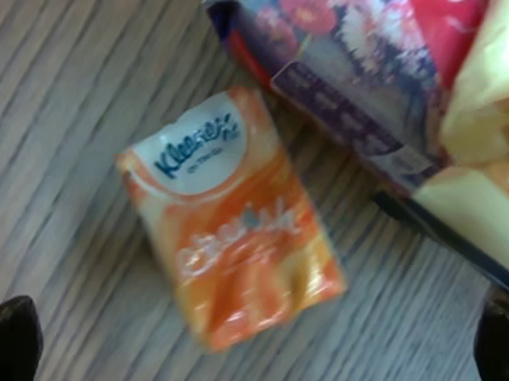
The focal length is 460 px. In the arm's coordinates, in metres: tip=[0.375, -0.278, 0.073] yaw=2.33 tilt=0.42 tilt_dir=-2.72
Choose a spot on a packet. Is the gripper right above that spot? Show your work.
Packet: at (348, 0)
Spot straight below the gripper: (226, 239)
Gap right in the image ≈ 0.026 m
Gap up in the image ≈ 0.074 m
Image right, in the arm's axes = (cos(yaw), sin(yaw)) = (cos(2.33), sin(2.33)) = (-0.688, 0.725)
Image up, in the arm's axes = (-sin(yaw), cos(yaw)) = (-0.725, -0.688)
Move = gap right × image right + gap up × image up = 0.026 × (-0.688, 0.725) + 0.074 × (-0.725, -0.688) = (-0.072, -0.032) m
New position = tip + move = (0.375, -0.278) + (-0.072, -0.032) = (0.303, -0.310) m
Distance to move = √((-0.072)² + (-0.032)²) = 0.079 m
Lined up (within 0.02 m)? 0.079 ≥ 0.02, so no
